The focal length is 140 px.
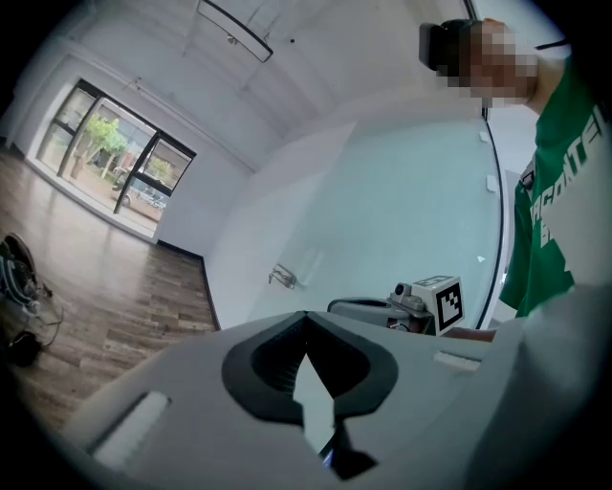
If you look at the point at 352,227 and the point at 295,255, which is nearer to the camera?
the point at 352,227

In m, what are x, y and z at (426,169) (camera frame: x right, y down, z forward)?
(0.517, -0.311, 0.479)

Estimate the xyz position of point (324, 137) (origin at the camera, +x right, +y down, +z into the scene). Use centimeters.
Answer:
(20.3, -116.1, 139.1)

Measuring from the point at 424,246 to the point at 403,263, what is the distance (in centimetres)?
9.2

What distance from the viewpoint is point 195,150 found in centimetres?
194.1

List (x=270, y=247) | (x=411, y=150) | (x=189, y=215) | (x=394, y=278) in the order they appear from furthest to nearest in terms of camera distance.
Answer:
(x=189, y=215) → (x=270, y=247) → (x=411, y=150) → (x=394, y=278)

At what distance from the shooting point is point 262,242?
1.23 metres

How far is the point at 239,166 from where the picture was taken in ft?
8.14

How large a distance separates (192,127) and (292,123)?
1908mm

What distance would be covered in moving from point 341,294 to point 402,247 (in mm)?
279

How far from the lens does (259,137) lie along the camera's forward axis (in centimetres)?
249.0

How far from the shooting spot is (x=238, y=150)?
2.23 m

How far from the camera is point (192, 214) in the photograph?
2237 millimetres

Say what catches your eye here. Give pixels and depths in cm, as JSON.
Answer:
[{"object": "pale pane", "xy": [382, 211], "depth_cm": 55.1}]

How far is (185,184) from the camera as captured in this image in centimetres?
202.4

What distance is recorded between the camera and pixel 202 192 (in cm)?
224.0

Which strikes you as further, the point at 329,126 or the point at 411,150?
the point at 329,126

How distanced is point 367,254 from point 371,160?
547 millimetres
